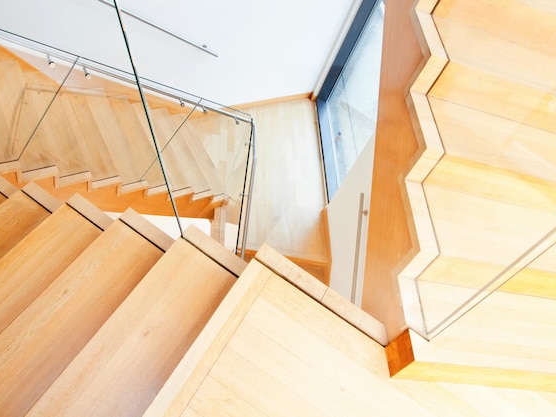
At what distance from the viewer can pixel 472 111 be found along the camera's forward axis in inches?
53.4

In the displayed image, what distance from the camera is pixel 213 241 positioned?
1.40m

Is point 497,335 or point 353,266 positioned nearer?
point 497,335

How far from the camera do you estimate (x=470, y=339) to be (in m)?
1.10

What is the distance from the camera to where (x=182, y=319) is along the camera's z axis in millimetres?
1202

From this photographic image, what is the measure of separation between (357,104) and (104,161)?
2.62 metres

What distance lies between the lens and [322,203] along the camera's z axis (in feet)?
13.3

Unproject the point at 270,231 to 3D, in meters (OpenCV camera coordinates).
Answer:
(-0.08, 0.23, 3.66)

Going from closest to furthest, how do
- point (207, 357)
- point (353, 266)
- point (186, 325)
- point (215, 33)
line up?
point (207, 357) < point (186, 325) < point (353, 266) < point (215, 33)

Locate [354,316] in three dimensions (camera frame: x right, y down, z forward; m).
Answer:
(0.25, 0.36, 1.21)

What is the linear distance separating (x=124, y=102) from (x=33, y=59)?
28.2 inches

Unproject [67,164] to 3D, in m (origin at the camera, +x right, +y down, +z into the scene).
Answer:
(-1.54, -0.32, 2.61)

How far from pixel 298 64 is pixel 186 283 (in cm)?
396

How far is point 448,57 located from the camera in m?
1.32

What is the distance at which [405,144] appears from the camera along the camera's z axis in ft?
5.04

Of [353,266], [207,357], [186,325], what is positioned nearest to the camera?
[207,357]

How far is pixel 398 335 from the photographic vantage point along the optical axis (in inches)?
45.0

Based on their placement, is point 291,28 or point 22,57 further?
point 291,28

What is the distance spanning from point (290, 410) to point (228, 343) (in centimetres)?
25

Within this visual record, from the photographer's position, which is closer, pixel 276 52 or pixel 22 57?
pixel 22 57

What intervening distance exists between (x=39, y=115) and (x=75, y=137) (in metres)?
0.26

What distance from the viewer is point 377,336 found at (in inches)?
47.6

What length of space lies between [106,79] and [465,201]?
9.64ft
